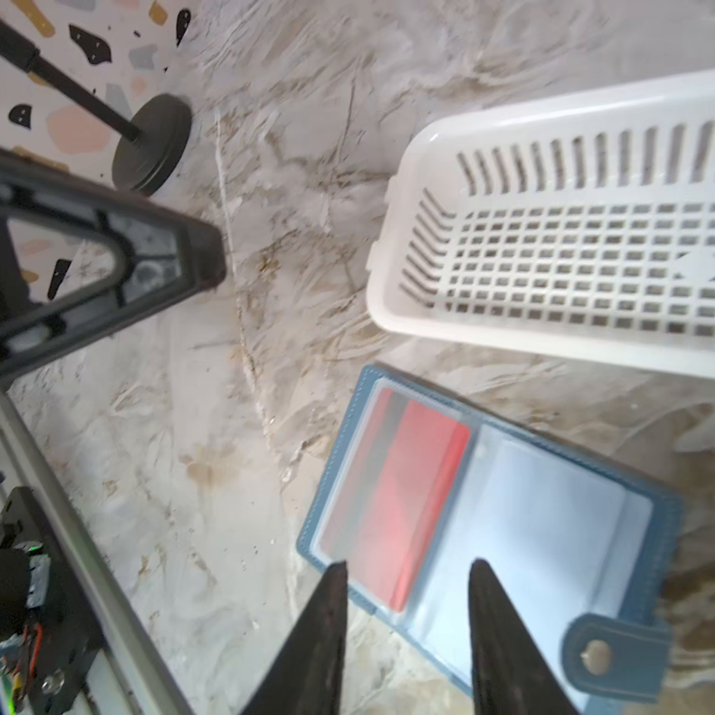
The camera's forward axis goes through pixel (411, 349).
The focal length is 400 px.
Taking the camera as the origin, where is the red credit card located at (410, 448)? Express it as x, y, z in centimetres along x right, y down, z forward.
(0.1, 4.3, 19.8)
